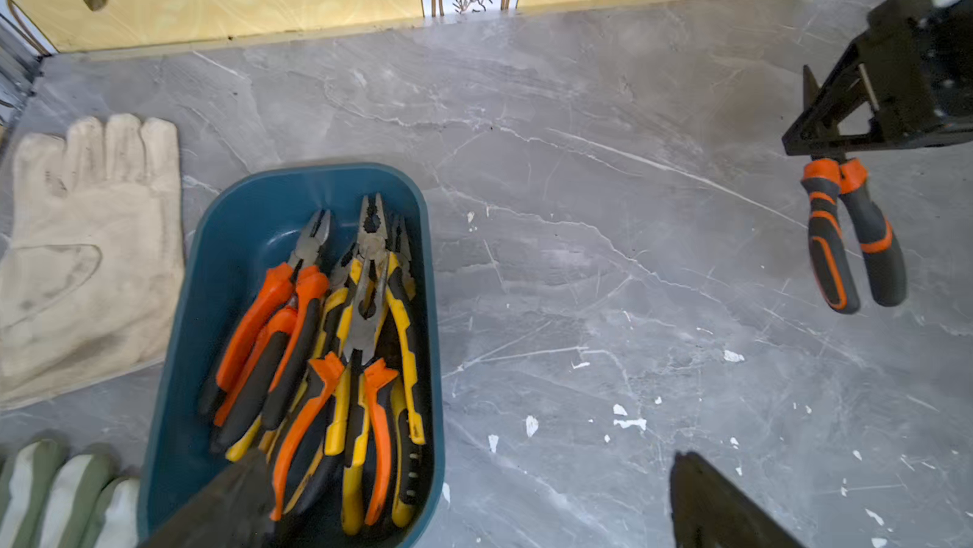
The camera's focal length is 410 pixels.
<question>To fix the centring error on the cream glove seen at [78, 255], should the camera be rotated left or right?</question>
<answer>left</answer>
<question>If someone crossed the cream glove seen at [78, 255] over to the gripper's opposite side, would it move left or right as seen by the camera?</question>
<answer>right</answer>
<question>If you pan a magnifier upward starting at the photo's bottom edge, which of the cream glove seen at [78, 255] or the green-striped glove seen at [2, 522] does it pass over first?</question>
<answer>the green-striped glove</answer>
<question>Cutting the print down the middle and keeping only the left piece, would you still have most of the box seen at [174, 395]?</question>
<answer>yes</answer>
